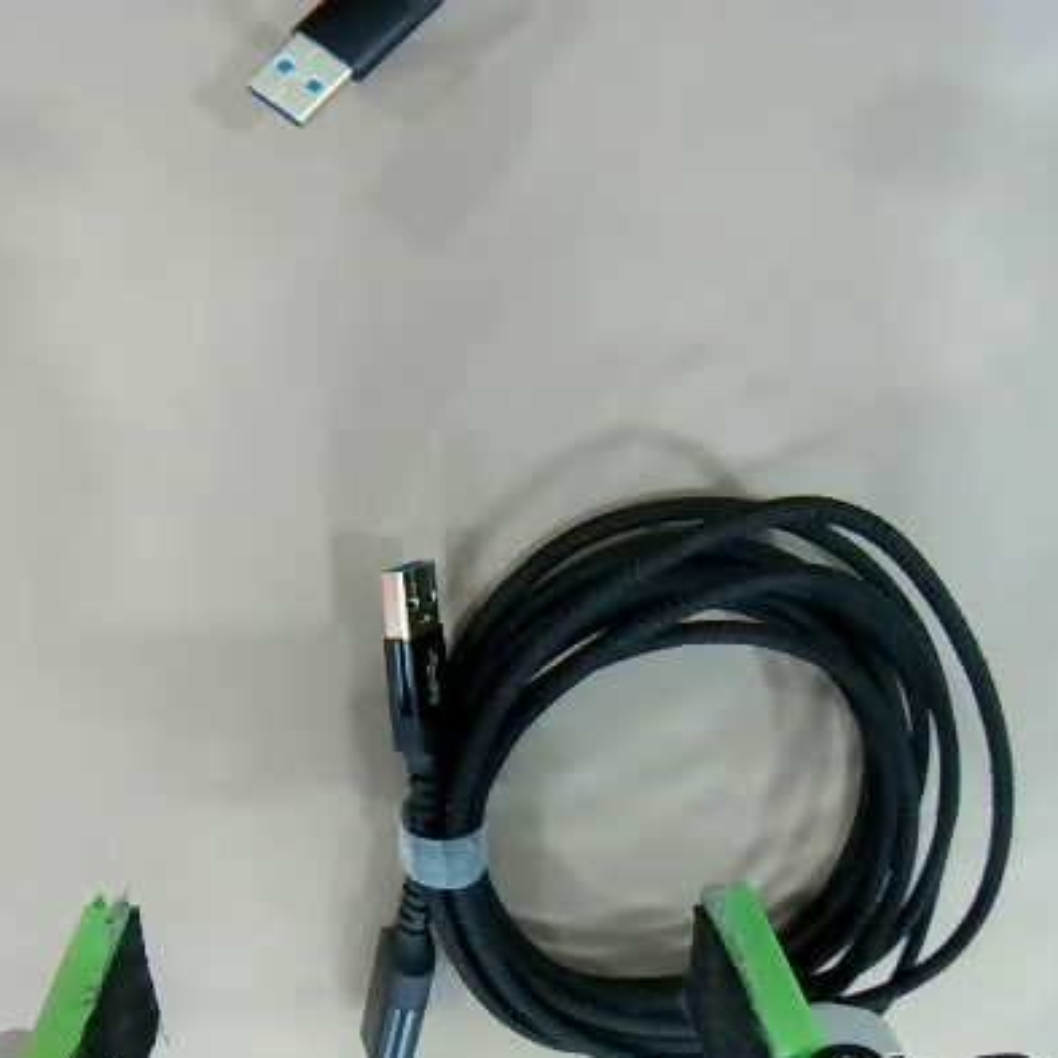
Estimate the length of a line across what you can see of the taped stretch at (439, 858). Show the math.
Actual size ≈ 1.6 cm
Edge pixels: (400, 857), (486, 860)
Size in the image = √((486 − 400)² + (860 − 857)²) = 86 px
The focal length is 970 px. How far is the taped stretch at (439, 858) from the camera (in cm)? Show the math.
Depth = focal length × actual size / size in the image = 970 × 1.6 / 86 = 18.0 cm
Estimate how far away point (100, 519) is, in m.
0.177
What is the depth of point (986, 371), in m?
0.177
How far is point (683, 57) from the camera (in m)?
0.154
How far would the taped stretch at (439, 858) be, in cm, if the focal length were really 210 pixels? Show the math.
Depth = focal length × actual size / size in the image = 210 × 1.6 / 86 = 3.9 cm
